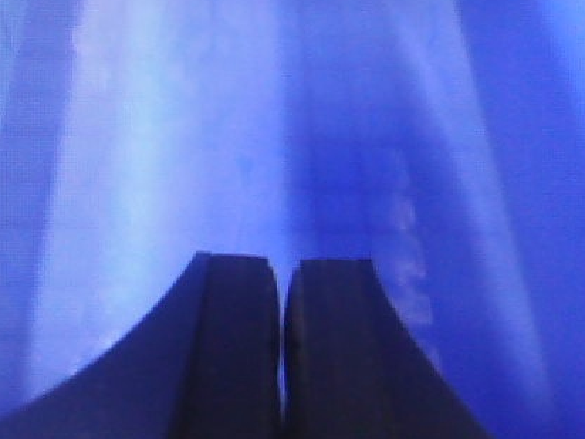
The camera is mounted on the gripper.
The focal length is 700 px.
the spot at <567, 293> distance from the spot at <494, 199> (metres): 0.084
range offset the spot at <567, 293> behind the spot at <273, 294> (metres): 0.276
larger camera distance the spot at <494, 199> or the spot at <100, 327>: spot at <494, 199>
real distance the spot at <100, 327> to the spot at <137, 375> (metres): 0.298
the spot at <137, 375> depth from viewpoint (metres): 0.081
